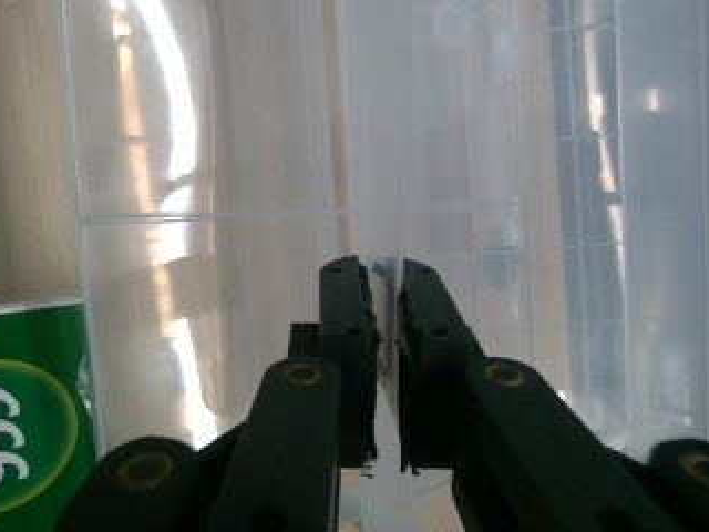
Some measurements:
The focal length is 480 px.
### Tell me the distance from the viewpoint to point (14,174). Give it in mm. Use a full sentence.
The depth of point (14,174) is 226 mm.

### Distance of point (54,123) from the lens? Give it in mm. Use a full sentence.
Relative to the camera, point (54,123) sits at a depth of 235 mm.

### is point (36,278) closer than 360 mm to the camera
yes

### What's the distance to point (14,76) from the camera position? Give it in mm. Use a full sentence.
Point (14,76) appears at a camera distance of 225 mm.

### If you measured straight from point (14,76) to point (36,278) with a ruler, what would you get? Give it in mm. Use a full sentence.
The 3D distance between point (14,76) and point (36,278) comes to 99 mm.

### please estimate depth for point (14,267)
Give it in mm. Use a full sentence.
The camera is separated from point (14,267) by 226 mm.

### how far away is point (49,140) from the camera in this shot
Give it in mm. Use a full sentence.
Point (49,140) lies at roughly 234 mm from the camera.

